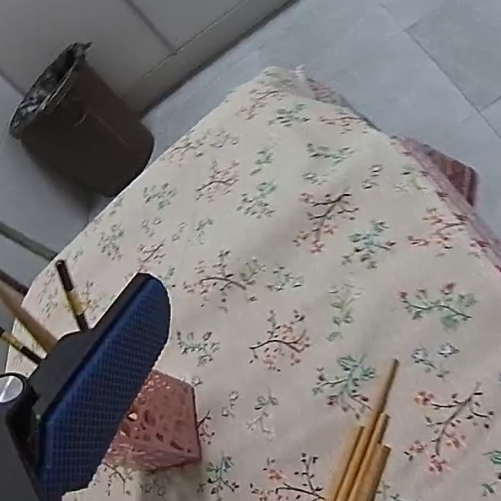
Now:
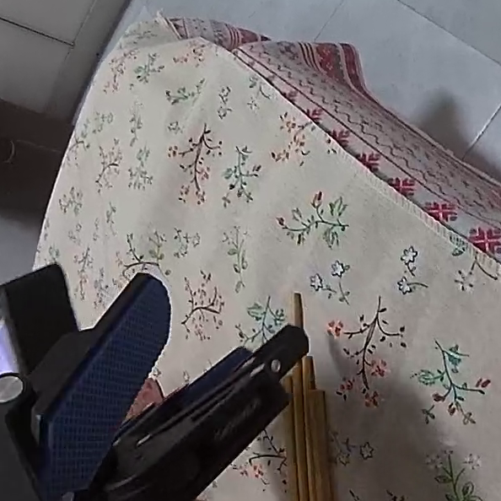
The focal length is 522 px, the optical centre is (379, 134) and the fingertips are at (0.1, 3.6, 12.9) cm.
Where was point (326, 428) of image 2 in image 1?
[377, 479]
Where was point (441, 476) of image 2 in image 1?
out of view
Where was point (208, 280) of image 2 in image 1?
[300, 320]
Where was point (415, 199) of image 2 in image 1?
out of view
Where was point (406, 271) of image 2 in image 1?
out of view
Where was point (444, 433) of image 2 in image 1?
out of view
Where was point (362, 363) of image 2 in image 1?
[440, 432]
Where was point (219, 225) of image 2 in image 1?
[330, 278]
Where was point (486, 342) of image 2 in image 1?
out of view
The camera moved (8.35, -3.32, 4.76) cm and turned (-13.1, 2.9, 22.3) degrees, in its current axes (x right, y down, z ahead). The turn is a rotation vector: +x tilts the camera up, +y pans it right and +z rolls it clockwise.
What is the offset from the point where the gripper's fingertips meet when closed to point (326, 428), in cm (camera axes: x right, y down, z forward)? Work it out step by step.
In image 1: (377, 479)
Lens distortion: too large to triangulate
Depth by eye ≈ 26.2 cm
Right of the camera ≈ -3.0 cm
Down from the camera ≈ 16.7 cm
Offset = (right, down, depth) − fingertips = (-3.0, 16.7, 26.2) − (0.1, 3.6, 12.9) = (-3.1, 13.1, 13.3) cm
Between the fingers? no
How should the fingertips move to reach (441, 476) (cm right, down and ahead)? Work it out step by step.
In image 1: out of view, so can't triangulate
Depth by eye ≈ 21.8 cm
Right of the camera ≈ 3.1 cm
Down from the camera ≈ 17.1 cm
Offset = (right, down, depth) − fingertips = (3.1, 17.1, 21.8) − (0.1, 3.6, 12.9) = (3.0, 13.5, 8.9) cm
Between the fingers? no
